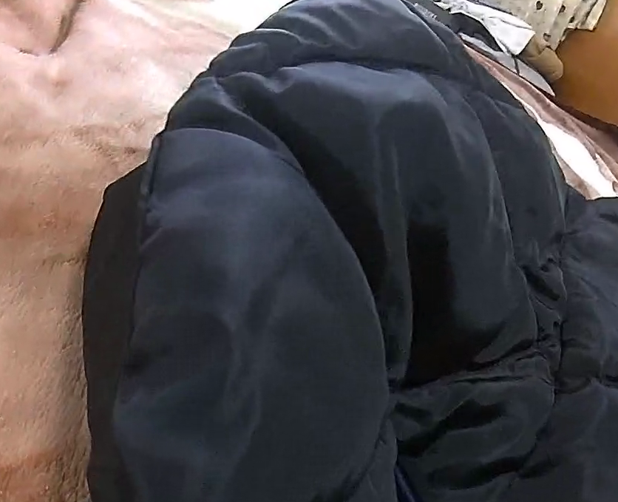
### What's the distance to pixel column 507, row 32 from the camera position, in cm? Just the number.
147.4

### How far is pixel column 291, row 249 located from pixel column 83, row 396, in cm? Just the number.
8.4

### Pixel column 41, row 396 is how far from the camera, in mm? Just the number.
115

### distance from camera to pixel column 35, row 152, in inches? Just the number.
6.5

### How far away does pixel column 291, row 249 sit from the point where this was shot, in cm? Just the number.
9.1

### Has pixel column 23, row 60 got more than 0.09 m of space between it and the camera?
Yes

